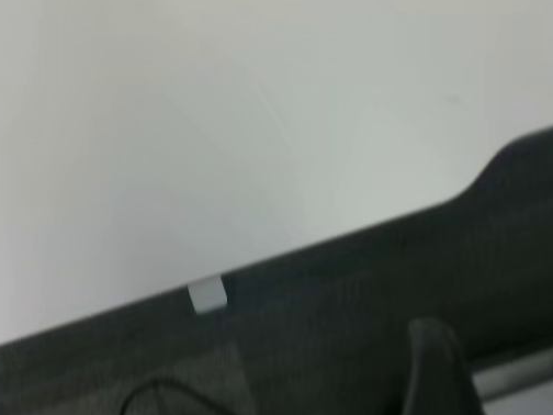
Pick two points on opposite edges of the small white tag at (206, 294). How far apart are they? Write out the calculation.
Actual size ≈ 7.3 cm
Edges: (191, 299), (226, 289)
Apparent size = √((226 − 191)² + (299 − 289)²) = 36 px
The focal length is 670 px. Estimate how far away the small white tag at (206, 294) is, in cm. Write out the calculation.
Distance from the camera = focal length × actual size / apparent size = 670 × 7.3 / 36 = 135.9 cm
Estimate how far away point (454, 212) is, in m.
1.374
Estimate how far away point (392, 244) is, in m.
1.369
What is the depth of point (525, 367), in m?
1.218
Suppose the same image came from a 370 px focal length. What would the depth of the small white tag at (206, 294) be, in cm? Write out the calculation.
Distance from the camera = focal length × actual size / apparent size = 370 × 7.3 / 36 = 75.0 cm
